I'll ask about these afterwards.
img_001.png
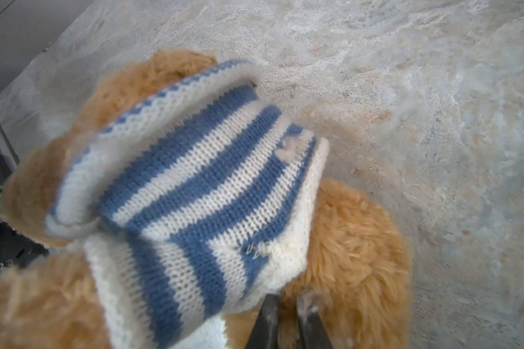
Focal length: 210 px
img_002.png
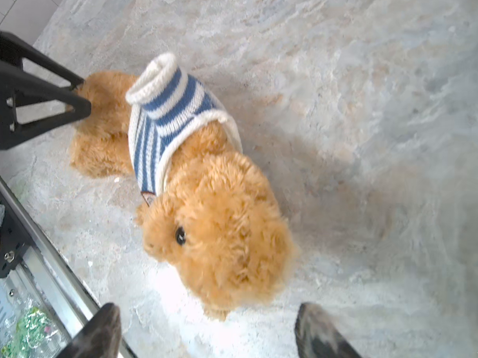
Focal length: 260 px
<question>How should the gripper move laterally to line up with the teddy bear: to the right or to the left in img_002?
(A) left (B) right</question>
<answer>(A) left</answer>
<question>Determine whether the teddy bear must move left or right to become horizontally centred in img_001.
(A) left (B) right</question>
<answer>(A) left</answer>
